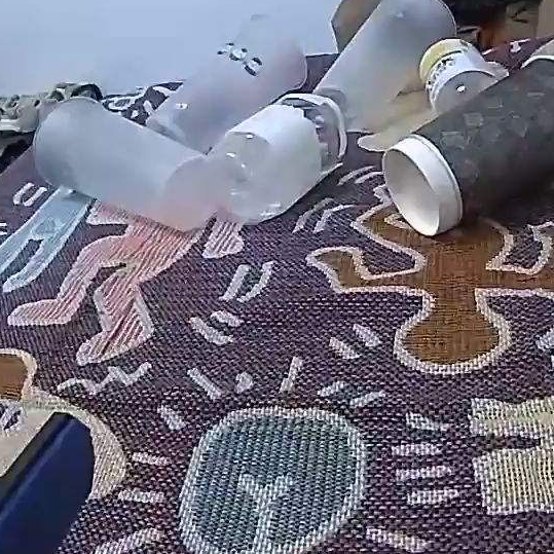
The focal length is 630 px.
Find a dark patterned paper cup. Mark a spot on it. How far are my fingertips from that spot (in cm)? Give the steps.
Where the fingertips would meet: at (345, 405), depth ≈ 12.9 cm
Dark patterned paper cup: at (525, 133), depth ≈ 37.3 cm
Forward = object depth - fingertip depth = 37.3 - 12.9 = 24.4 cm
Right of the fingertips ≈ 11.3 cm
Down from the fingertips ≈ -9.7 cm
Distance = sqrt(forward^2 + right^2 + down^2) = sqrt(24.4^2 + 11.3^2 + (-9.7)^2) = 28.6 cm
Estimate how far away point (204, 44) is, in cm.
191.0
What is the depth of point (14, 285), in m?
0.425
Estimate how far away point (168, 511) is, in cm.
24.4
